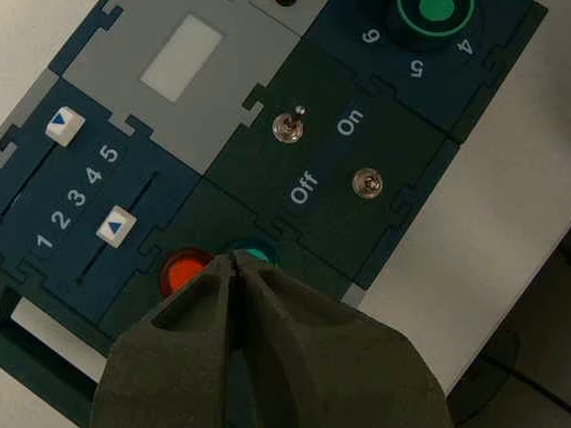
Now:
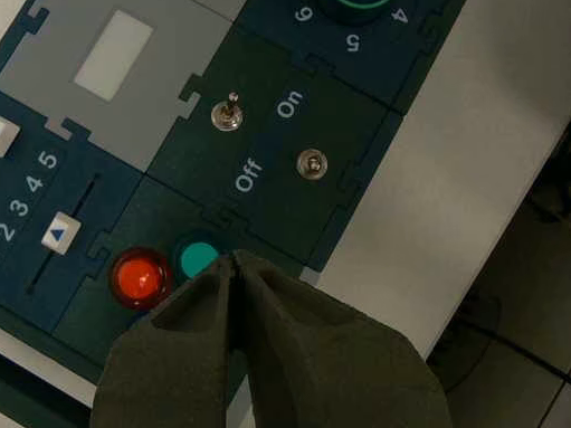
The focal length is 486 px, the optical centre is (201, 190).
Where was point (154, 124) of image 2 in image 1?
[216, 129]
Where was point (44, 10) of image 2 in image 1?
[118, 8]
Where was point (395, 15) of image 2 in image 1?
[460, 45]
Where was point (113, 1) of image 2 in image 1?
[186, 6]
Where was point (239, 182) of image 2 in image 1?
[294, 194]
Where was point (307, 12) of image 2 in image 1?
[374, 35]
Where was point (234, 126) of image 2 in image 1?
[294, 139]
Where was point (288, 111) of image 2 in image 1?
[348, 129]
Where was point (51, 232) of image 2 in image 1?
[109, 225]
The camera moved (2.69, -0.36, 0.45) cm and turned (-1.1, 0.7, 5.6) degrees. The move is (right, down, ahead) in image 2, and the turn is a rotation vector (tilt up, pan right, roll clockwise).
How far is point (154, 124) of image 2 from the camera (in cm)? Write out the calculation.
Match in image 1: (216, 129)
Lens distortion: small
Corrected for the turn = (216, 129) rotated by (1.1, -0.7, -5.6) degrees = (204, 119)
Parallax in x = 204 - 154 = 50 px
Pixels from centre = 204 - 201 = 3 px
Depth = (focal length * move right - pixels from centre * move ahead) / parallax = (486 * 2.69 - 3 * 0.45) / 50 = (1307.34 - 1.35) / 50 = 1305.99 / 50 = 26.1 cm
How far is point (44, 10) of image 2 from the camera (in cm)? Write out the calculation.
Match in image 1: (118, 8)
Lens distortion: small
Corrected for the turn = (118, 8) rotated by (1.1, -0.7, -5.6) degrees = (93, 6)
Parallax in x = 93 - 44 = 49 px
Pixels from centre = 93 - 201 = -108 px
Depth = (focal length * move right - pixels from centre * move ahead) / parallax = (486 * 2.69 - (-108) * 0.45) / 49 = (1307.34 - (-48.6)) / 49 = 1355.94 / 49 = 27.7 cm
